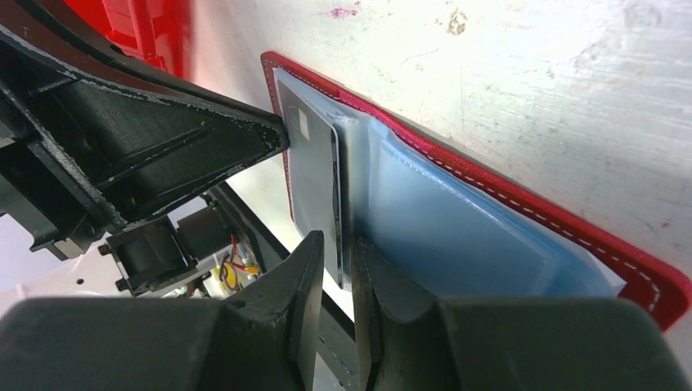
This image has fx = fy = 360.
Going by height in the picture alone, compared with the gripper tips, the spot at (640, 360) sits lower.
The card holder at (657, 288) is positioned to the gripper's right.
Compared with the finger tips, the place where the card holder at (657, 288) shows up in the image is lower.
